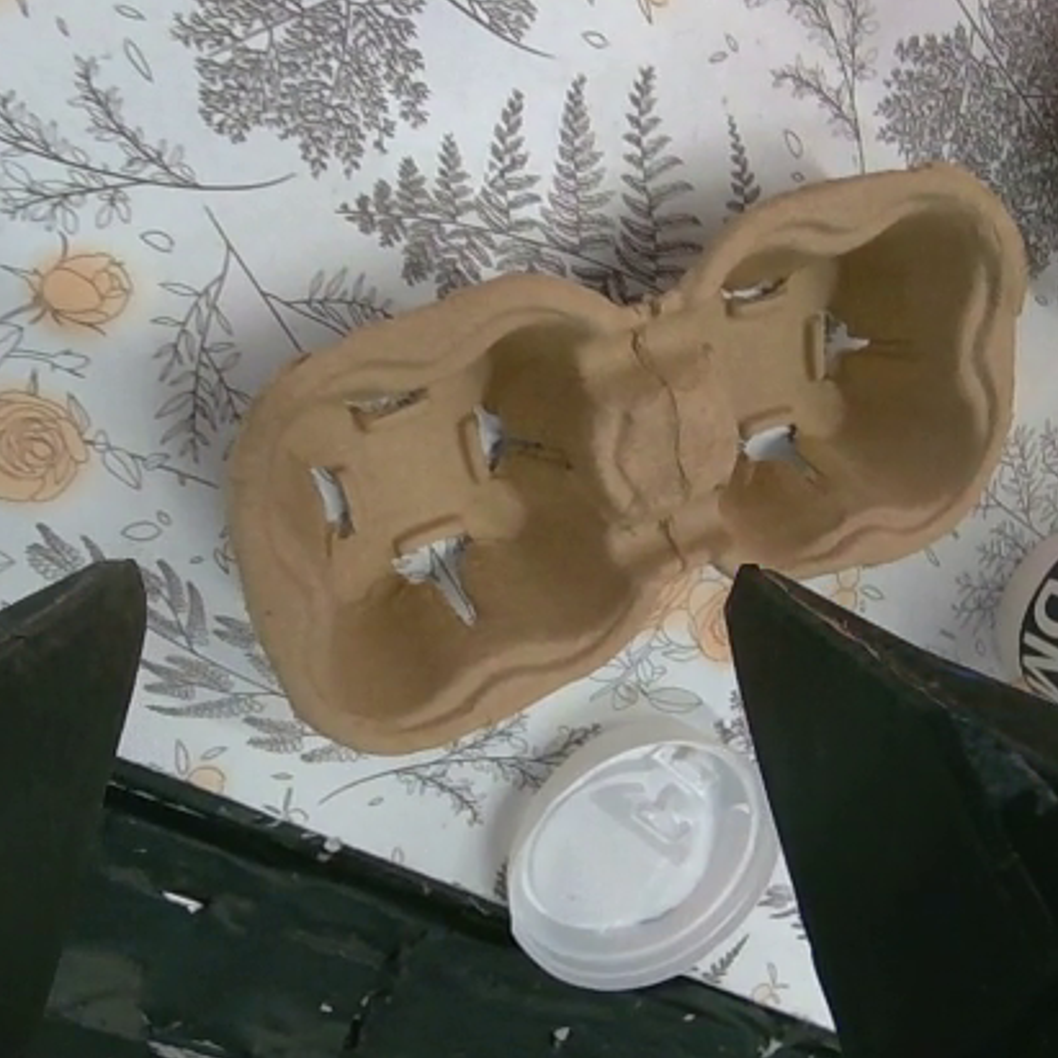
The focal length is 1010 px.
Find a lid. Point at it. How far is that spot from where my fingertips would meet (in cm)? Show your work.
Where the fingertips would meet: pixel (436, 592), depth ~ 14.9 cm
Lid: pixel (647, 848), depth ~ 32.8 cm
Forward = object depth - fingertip depth = 32.8 - 14.9 = 17.9 cm
Right of the fingertips ~ 6.7 cm
Down from the fingertips ~ 10.5 cm
Total distance = sqrt(forward**2 + right**2 + down**2) = sqrt(17.9**2 + 6.7**2 + 10.5**2) = 21.8 cm
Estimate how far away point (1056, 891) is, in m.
0.071
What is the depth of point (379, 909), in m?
0.308
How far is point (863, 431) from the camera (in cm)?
30.3
